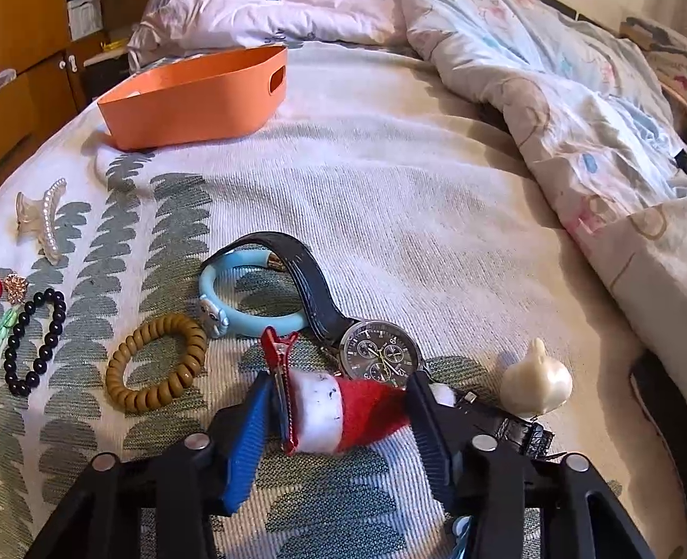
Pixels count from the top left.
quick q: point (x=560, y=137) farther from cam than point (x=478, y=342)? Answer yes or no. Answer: yes
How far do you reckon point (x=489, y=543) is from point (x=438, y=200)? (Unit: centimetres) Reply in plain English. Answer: My estimate is 22.3 centimeters.
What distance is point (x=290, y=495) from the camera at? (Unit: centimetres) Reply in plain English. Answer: Close to 9.7 centimeters.
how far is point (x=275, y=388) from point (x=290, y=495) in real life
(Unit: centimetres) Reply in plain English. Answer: I'd say 4.0 centimeters.
